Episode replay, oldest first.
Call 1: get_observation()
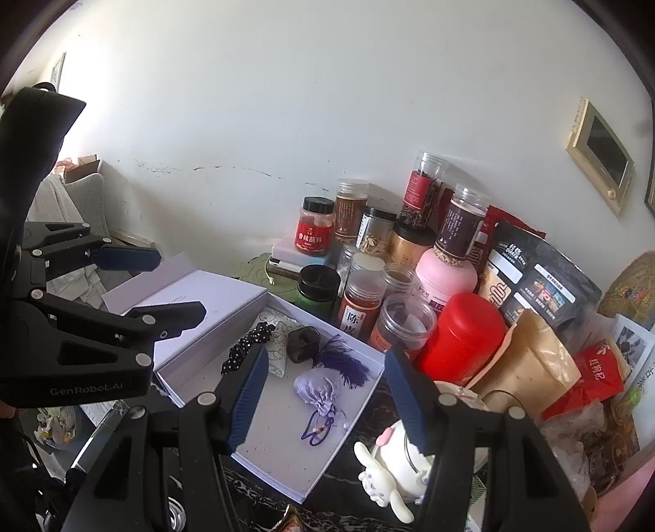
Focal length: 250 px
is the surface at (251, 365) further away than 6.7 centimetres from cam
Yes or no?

yes

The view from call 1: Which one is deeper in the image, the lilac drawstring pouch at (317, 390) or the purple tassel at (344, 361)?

the purple tassel

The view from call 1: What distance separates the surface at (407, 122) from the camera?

about 37.6 centimetres

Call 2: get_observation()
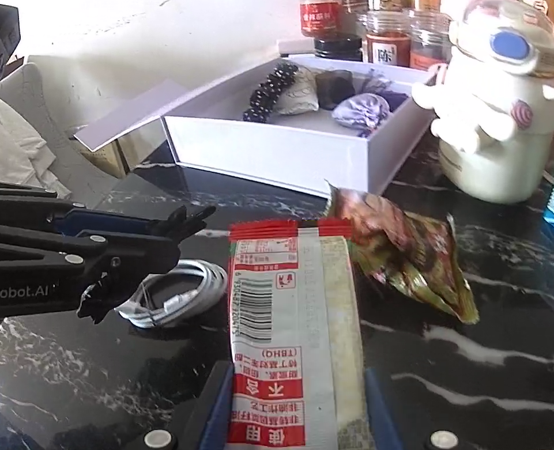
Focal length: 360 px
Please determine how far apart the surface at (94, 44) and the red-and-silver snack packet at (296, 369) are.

about 100.2 centimetres

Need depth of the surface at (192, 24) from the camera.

about 68.4 centimetres

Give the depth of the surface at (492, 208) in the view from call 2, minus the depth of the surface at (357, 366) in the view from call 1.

-11.0 centimetres

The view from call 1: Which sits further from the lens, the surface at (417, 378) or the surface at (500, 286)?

the surface at (500, 286)

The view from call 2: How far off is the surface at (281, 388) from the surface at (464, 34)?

about 26.3 centimetres

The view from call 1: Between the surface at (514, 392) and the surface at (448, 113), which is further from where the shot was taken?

the surface at (448, 113)

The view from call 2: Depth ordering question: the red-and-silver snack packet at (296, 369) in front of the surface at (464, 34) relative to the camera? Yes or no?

yes

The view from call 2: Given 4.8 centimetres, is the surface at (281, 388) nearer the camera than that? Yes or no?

no

